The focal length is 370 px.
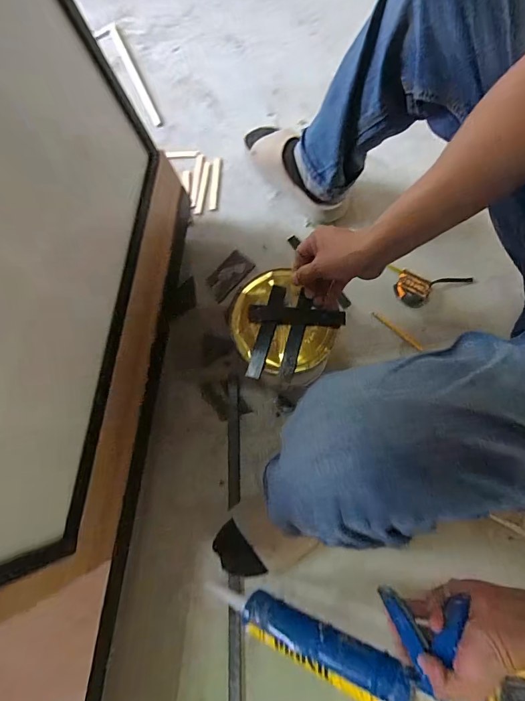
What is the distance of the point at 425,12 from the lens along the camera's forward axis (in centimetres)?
34.4

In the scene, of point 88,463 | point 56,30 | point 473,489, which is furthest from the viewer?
point 88,463

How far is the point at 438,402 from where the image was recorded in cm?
22.5

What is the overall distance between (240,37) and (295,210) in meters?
0.544

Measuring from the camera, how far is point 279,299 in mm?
551

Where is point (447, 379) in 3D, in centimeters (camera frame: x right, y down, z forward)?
(12.6, 1.9, 24.2)

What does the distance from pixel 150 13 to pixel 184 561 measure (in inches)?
51.18

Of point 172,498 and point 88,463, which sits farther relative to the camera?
point 172,498

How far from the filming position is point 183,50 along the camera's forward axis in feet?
3.114

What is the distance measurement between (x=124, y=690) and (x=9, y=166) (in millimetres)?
833

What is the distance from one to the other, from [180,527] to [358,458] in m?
0.606

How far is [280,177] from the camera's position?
0.802 meters

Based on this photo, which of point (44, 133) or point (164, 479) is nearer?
point (44, 133)

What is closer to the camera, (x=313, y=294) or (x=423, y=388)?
(x=423, y=388)

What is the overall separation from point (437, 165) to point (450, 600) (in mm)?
468

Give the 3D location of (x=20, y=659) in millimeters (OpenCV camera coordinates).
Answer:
(-358, 462, 635)

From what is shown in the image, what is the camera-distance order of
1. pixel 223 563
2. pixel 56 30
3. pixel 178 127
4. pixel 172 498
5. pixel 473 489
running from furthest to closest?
pixel 178 127 > pixel 172 498 > pixel 223 563 > pixel 56 30 > pixel 473 489

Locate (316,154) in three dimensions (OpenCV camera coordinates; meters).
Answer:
(0.101, -0.351, 0.643)

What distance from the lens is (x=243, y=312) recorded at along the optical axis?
554mm

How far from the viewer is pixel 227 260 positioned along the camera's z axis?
80.2 cm

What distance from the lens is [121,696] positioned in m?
0.637

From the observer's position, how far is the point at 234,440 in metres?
0.731

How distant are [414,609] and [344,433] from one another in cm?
38.6
